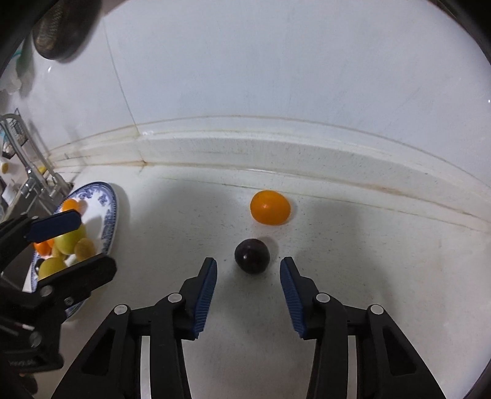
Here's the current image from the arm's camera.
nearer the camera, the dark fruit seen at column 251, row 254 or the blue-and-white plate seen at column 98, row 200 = the dark fruit
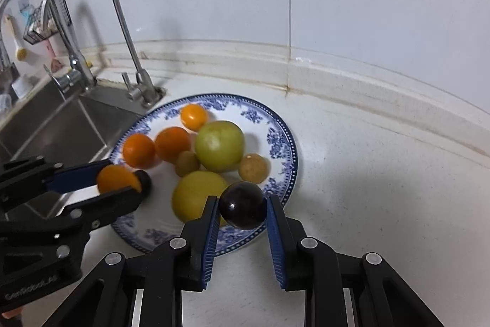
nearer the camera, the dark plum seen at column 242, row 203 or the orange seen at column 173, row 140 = the dark plum
